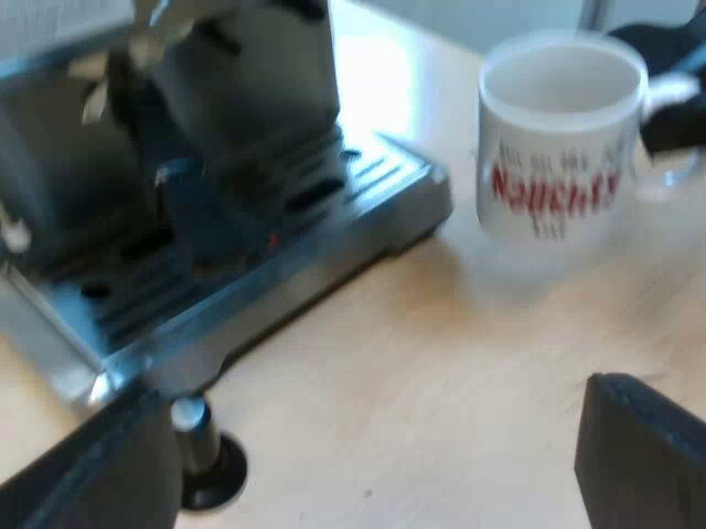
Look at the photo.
[INFO] foreground pick, the surface at 574,215 vs the surface at 477,62: the surface at 574,215
[INFO] depth reading for the surface at 223,386: 43 centimeters
[INFO] sensor-to-surface at 548,202 distance: 35 centimeters
[INFO] the surface at 230,295 camera range: 41 centimeters
[INFO] the surface at 19,292 depth: 41 centimeters
